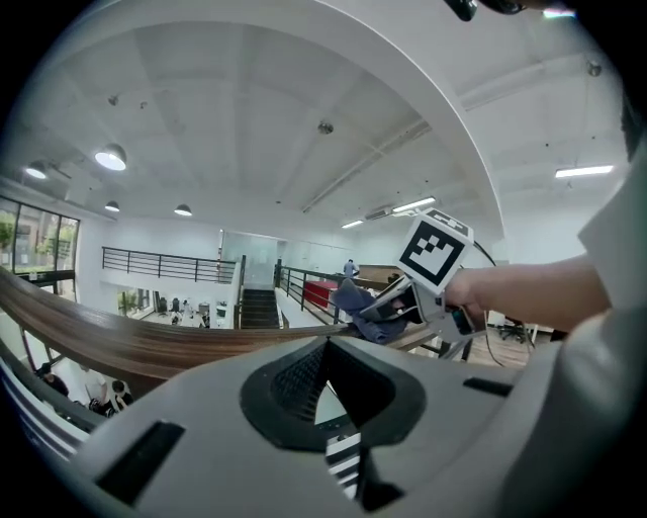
Is it pixel (377, 270) or pixel (225, 197) that's farther from the camera?

pixel (377, 270)

Need depth of pixel (191, 194) from the camera. [centimetres] Roughly is fine. Write numbers in words.

four hundred twenty-two centimetres

Estimate depth: pixel (239, 188). [centimetres] Roughly is fine. Write numbers in words.

four hundred seventy-nine centimetres

how far is pixel (191, 194) from pixel (384, 257) in real life
[centimetres] Roughly is fine. Write numbers in words.

seven hundred eighty centimetres

